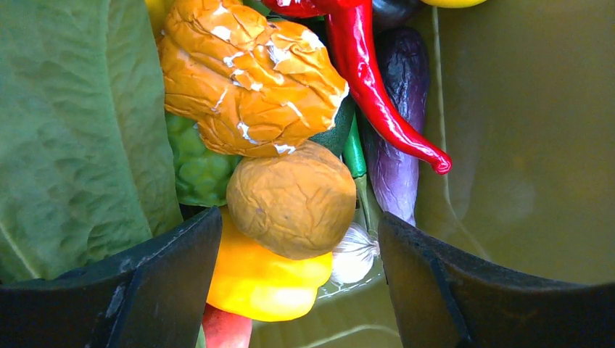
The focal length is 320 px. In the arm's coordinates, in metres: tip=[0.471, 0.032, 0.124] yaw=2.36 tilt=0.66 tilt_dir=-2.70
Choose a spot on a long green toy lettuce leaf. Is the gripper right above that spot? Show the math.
Long green toy lettuce leaf: at (88, 199)
Going straight down, the gripper lands at: (297, 216)
Gap right in the image: about -0.074 m
Gap up in the image: about 0.025 m
Image right, in the arm's axes = (cos(yaw), sin(yaw)) = (cos(2.36), sin(2.36)) = (-0.710, 0.704)
Image up, in the arm's axes = (-sin(yaw), cos(yaw)) = (-0.704, -0.710)
Move = gap right * image right + gap up * image up = -0.074 * (-0.710, 0.704) + 0.025 * (-0.704, -0.710) = (0.035, -0.070) m
New position = tip + move = (0.471, 0.032) + (0.035, -0.070) = (0.506, -0.038) m
Length of the move = sqrt(0.035^2 + (-0.070)^2) = 0.078 m
Lined up (within 0.02 m)? 0.078 >= 0.02, so no
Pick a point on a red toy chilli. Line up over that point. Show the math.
Red toy chilli: at (370, 93)
Going straight down, the gripper lands at: (297, 216)
Gap right in the image: about 0.037 m
Gap up in the image: about 0.056 m
Image right, in the arm's axes = (cos(yaw), sin(yaw)) = (cos(2.36), sin(2.36)) = (-0.710, 0.704)
Image up, in the arm's axes = (-sin(yaw), cos(yaw)) = (-0.704, -0.710)
Move = gap right * image right + gap up * image up = 0.037 * (-0.710, 0.704) + 0.056 * (-0.704, -0.710) = (-0.066, -0.014) m
New position = tip + move = (0.471, 0.032) + (-0.066, -0.014) = (0.405, 0.018) m
Length of the move = sqrt((-0.066)^2 + (-0.014)^2) = 0.067 m
Already lined up (within 0.02 m)? 0.067 >= 0.02, so no
